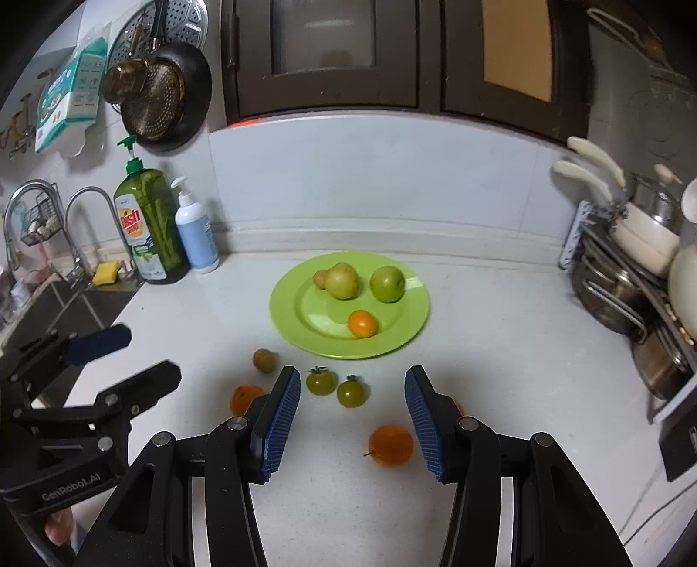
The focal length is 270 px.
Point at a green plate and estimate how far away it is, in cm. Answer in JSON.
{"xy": [310, 319], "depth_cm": 35.7}
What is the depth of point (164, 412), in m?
0.24
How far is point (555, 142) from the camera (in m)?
0.37
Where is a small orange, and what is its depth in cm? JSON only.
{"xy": [361, 323], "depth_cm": 31.6}
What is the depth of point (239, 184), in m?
0.43
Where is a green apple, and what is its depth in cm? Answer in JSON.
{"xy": [388, 278], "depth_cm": 35.7}
